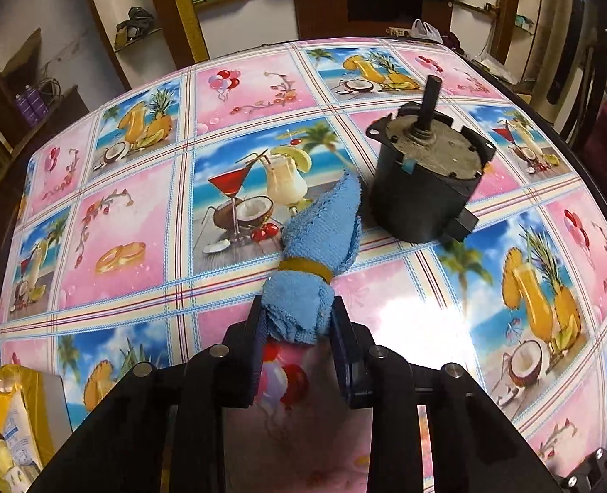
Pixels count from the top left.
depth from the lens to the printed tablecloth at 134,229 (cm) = 17
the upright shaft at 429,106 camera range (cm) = 10
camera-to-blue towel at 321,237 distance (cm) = 12
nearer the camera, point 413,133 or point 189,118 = point 413,133
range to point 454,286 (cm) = 13
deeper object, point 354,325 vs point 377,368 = point 354,325
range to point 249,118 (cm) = 22
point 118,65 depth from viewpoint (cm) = 69
